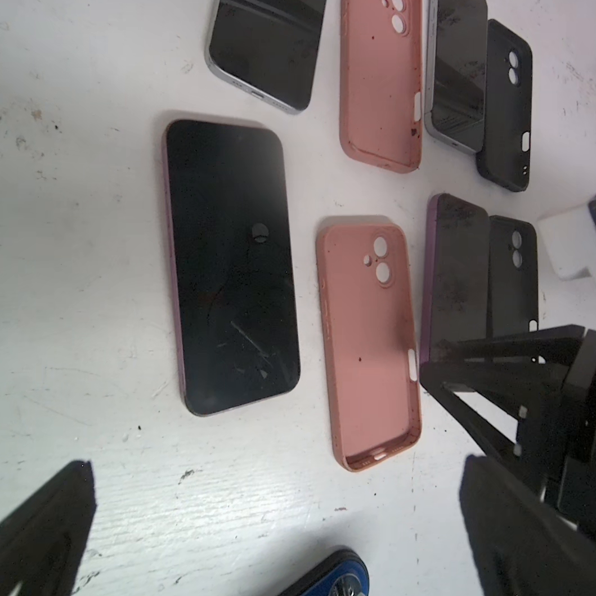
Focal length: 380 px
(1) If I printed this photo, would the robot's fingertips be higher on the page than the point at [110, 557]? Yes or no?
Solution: Yes.
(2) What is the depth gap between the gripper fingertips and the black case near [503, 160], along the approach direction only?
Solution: Approximately 30.6 cm.
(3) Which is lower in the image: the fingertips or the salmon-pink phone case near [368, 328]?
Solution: The fingertips.
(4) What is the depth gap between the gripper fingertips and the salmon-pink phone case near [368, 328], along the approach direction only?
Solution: Approximately 15.7 cm.
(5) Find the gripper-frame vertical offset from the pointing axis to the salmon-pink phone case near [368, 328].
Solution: Down by 7.0 cm.
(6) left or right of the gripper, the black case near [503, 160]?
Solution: Right.
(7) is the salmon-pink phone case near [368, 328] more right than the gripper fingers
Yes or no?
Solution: Yes.
